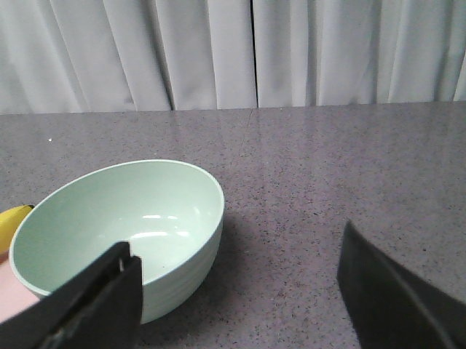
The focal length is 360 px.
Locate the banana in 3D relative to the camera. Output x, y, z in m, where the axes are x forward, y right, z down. 0.450, -0.270, 0.062
